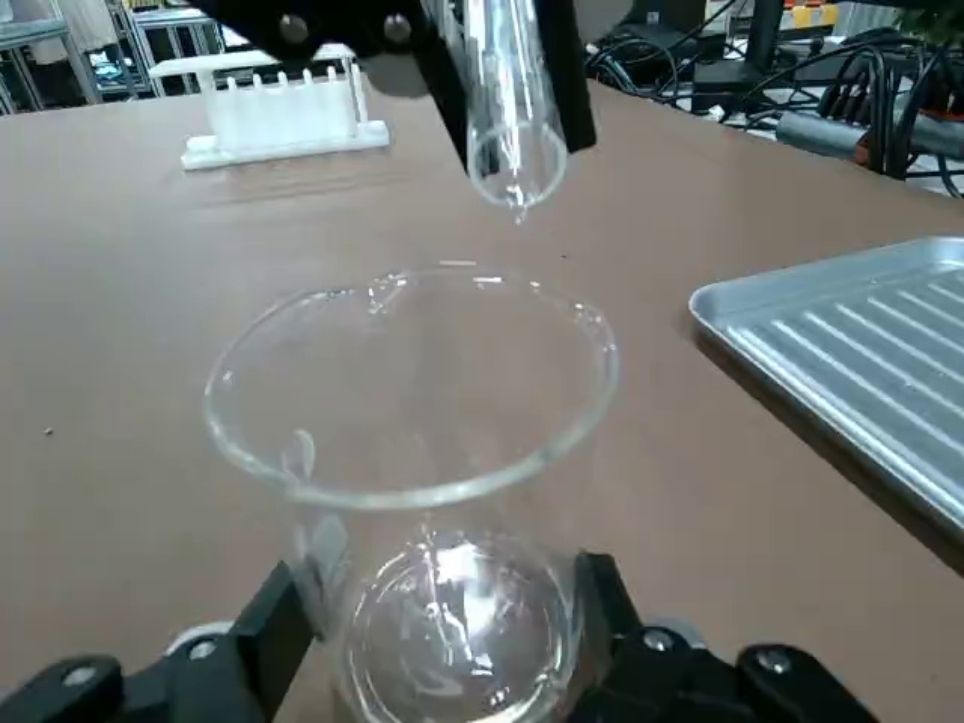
How much should the claw move across and up or down to aim at the ribbed metal tray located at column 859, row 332 in inches? Use signs: + is right and down.
(+7.5, -2.2)

What is the projected distance from the fingertips to the ribbed metal tray along the approach direction in inches?
5.3

For the fingertips to meet the test tube, what sideways, vertical and forward/back shift is required in inches? Use signs: + is right and down and forward.
(+0.7, -4.3, +0.2)

